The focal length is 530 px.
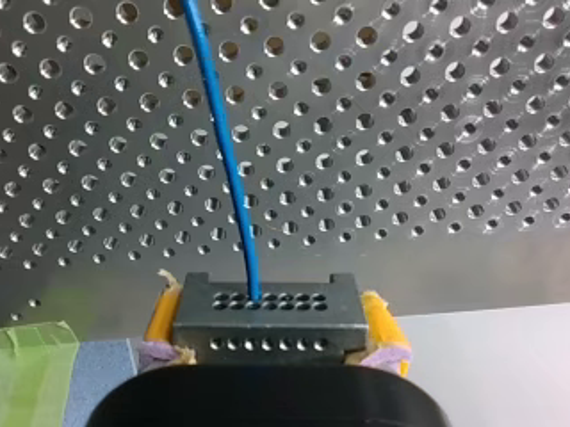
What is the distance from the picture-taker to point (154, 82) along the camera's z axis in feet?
0.80

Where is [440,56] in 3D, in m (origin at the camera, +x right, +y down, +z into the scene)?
(0.069, -0.070, 0.244)

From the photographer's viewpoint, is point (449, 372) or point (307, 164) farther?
point (449, 372)

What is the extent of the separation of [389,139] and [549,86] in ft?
0.25

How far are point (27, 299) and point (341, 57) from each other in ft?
0.75

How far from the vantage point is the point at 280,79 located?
24.6 cm

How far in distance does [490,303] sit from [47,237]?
26.6 centimetres

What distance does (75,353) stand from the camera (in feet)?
1.12

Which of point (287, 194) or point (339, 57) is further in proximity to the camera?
point (287, 194)

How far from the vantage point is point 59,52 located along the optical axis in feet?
0.77

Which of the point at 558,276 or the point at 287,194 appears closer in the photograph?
the point at 287,194

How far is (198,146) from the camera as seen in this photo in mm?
263

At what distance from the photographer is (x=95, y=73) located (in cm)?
23.9

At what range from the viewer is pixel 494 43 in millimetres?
242

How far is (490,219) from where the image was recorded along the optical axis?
0.986 ft

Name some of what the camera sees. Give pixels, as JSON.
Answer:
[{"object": "blue cable", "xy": [227, 134]}, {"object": "dark connector block", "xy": [269, 326]}]

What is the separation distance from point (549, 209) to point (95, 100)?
0.792 ft

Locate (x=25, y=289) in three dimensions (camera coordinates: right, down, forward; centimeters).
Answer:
(-15.3, 4.5, 31.2)
